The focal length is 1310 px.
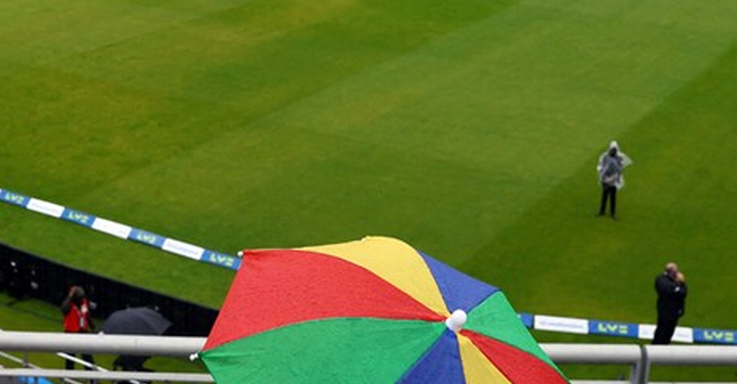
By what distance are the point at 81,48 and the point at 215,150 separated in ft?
23.4

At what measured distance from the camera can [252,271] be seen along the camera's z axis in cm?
531

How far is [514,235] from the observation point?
19.5 metres

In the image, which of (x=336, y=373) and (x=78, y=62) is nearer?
(x=336, y=373)

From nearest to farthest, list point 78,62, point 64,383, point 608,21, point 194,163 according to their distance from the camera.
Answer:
point 64,383 < point 194,163 < point 78,62 < point 608,21

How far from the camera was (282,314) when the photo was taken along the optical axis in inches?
191

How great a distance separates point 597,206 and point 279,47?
1003 cm

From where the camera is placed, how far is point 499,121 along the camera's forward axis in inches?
951

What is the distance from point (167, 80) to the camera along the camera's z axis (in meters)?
25.7

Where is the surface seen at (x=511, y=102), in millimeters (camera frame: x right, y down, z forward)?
(2698, -1707, 25268)

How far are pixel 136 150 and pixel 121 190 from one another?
1738 mm

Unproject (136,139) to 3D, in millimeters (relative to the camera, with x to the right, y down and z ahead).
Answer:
(-4012, -897, 22339)

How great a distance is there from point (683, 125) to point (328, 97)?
6.46 meters

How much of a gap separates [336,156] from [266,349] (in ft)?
56.0

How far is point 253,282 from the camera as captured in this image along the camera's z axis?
5.20 m

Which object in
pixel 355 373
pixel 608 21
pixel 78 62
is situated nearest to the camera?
pixel 355 373

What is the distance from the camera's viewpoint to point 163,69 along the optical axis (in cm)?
2637

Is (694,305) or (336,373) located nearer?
(336,373)

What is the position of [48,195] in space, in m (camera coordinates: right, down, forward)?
(-4.95, 0.06, 19.92)

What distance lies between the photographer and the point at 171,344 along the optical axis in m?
7.32

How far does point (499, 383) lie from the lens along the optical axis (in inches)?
177

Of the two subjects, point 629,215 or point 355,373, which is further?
point 629,215

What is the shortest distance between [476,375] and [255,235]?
14537 mm
